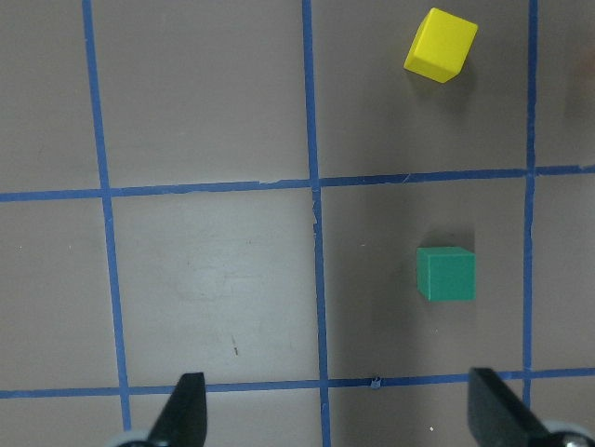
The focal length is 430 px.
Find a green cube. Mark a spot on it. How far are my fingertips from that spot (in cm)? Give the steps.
Where the fingertips would meet: pixel (333, 380), depth ~ 16.0 cm
Green cube: pixel (444, 267), depth ~ 44.6 cm
Forward = object depth - fingertip depth = 44.6 - 16.0 = 28.6 cm
Right of the fingertips ~ 13.7 cm
Down from the fingertips ~ -1.4 cm
Total distance = sqrt(forward**2 + right**2 + down**2) = sqrt(28.6**2 + 13.7**2 + (-1.4)**2) = 31.7 cm
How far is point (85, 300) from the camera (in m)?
0.506
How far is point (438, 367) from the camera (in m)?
0.510
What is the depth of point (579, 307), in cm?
49.9
